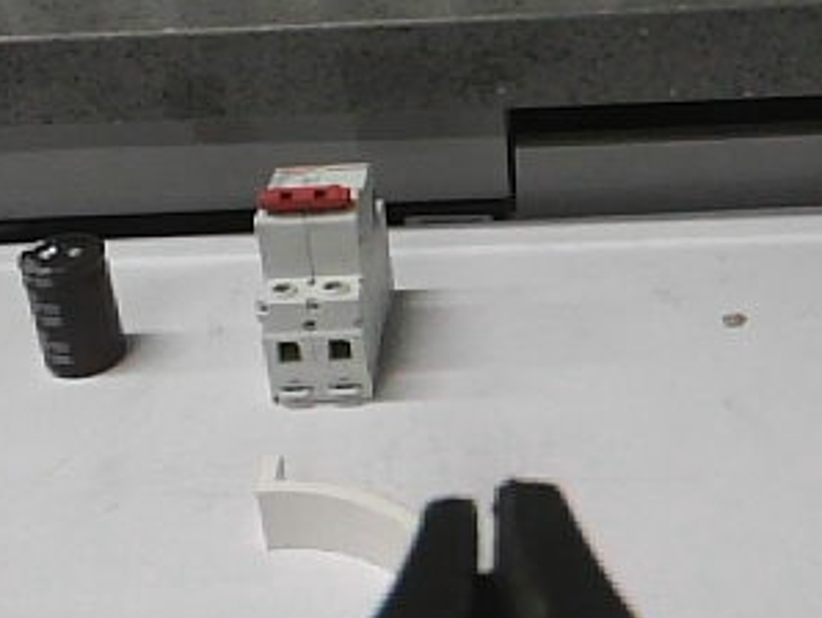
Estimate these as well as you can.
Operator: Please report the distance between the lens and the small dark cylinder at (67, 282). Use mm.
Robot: 480 mm, roughly.
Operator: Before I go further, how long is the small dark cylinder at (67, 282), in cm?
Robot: About 5.2 cm, I think.
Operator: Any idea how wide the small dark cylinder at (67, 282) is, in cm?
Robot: Somewhere near 2.7 cm.
